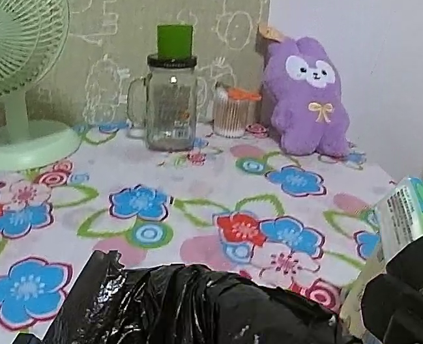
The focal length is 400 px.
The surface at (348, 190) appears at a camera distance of 53.7 cm.
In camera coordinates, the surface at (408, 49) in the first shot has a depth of 74.9 cm.
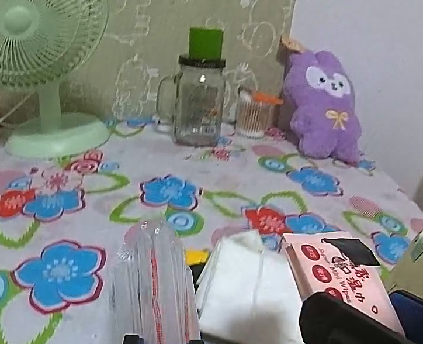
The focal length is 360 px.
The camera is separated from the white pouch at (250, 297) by 23.1 cm.
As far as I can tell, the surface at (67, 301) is 25.3 cm from the camera.
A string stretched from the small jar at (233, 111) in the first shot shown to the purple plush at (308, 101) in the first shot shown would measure 12.4 cm.
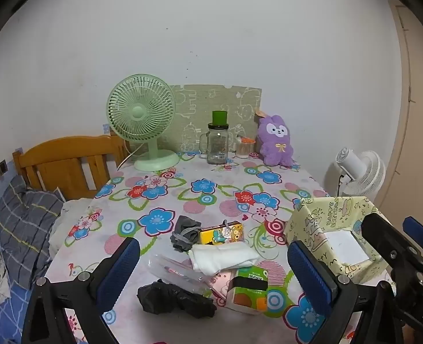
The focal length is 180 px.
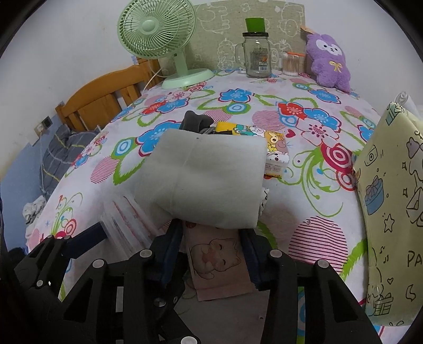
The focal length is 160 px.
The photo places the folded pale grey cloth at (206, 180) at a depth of 10.3 cm.
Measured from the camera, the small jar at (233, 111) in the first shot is 65.7 cm away.
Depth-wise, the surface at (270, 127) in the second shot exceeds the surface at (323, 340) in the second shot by 61.7 cm.
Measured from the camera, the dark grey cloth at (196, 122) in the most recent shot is 15.4 cm away.
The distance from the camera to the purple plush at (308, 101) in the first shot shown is 62.2 cm.
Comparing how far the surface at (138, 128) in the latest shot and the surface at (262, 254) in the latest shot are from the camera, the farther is the surface at (138, 128) in the latest shot.
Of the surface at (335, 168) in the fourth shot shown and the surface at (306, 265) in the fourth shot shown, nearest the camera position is the surface at (306, 265) in the fourth shot shown.
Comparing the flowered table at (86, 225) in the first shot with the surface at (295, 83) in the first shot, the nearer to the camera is the flowered table at (86, 225) in the first shot.
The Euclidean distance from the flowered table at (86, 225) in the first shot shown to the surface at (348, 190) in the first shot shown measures 35.0 cm.
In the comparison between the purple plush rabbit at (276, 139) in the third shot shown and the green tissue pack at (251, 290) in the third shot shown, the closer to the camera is the green tissue pack.
